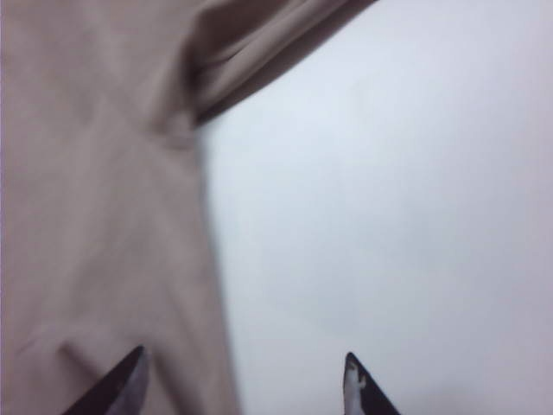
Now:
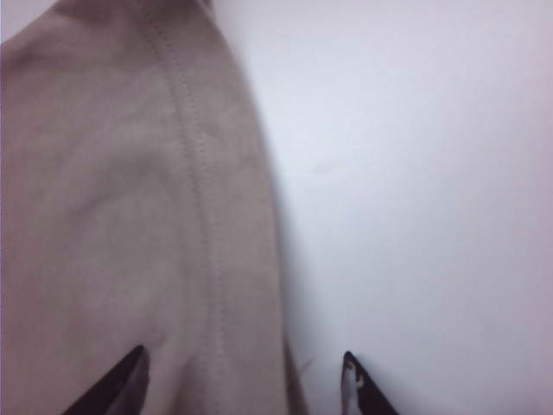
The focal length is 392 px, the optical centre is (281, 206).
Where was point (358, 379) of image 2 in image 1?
on the gripper
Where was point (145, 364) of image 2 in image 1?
on the gripper
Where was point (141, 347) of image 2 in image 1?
on the gripper
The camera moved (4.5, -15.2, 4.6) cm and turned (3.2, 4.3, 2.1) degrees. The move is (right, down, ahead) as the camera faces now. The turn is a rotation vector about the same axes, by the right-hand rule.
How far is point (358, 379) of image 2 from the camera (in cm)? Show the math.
Same point in image 1: it moves with the camera, so can't triangulate
Estimated depth ≈ 8.8 cm
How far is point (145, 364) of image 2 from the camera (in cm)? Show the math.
Same point in image 1: it moves with the camera, so can't triangulate
Estimated depth ≈ 9.4 cm
